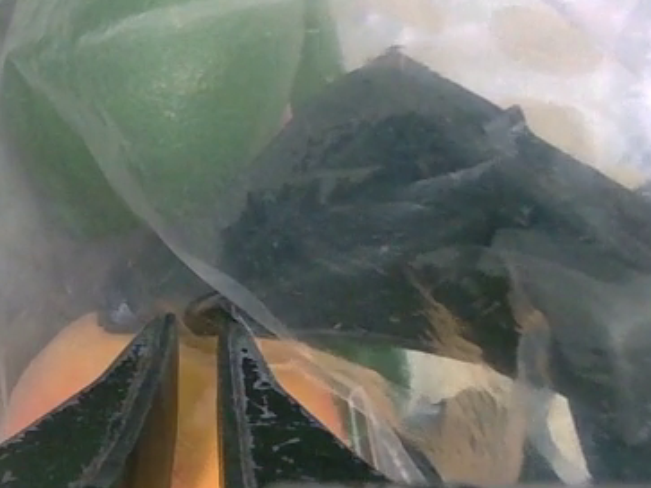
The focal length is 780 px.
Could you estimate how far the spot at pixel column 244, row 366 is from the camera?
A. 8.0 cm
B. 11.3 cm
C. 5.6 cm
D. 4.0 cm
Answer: B
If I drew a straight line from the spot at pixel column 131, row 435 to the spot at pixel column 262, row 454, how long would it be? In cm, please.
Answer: 1.7 cm
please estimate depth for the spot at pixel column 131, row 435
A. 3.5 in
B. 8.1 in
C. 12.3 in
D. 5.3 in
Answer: A
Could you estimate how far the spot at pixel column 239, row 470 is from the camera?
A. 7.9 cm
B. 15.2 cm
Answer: A
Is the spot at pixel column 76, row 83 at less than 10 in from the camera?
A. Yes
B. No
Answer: A
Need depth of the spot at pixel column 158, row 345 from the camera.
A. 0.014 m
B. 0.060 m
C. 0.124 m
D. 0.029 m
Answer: C
